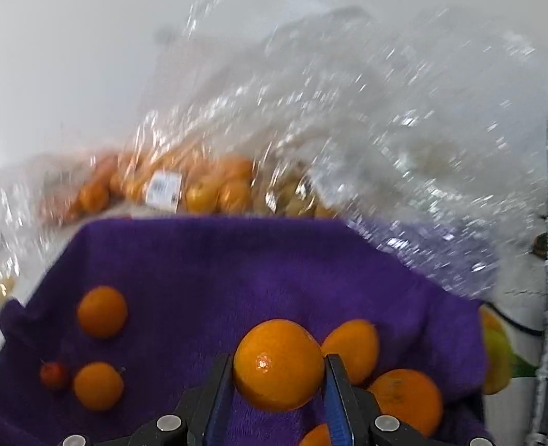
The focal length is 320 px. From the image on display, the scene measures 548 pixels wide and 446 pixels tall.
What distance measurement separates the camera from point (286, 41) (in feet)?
0.93

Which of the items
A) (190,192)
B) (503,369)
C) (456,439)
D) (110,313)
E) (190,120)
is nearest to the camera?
(456,439)

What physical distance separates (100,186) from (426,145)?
0.37 m

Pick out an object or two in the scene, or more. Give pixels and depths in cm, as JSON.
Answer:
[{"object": "purple towel", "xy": [220, 261], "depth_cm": 25.0}]

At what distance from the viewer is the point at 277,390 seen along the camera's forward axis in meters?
0.10

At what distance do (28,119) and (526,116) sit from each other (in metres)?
0.64

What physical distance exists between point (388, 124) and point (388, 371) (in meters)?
0.18

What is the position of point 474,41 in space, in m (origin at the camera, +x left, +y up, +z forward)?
(-0.129, 0.128, 0.156)

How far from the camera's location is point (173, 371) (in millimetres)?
182

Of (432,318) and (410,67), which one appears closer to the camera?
(432,318)

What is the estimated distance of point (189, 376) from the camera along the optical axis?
17.8 centimetres

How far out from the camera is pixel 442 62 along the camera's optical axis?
183 millimetres

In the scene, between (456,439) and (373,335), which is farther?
(373,335)

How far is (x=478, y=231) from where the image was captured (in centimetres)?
17.9

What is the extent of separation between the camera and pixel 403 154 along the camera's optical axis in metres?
0.23

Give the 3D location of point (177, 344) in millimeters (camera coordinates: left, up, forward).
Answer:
(67, -80, 199)

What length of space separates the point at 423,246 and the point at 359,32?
0.20m

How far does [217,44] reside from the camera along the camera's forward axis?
0.998 ft
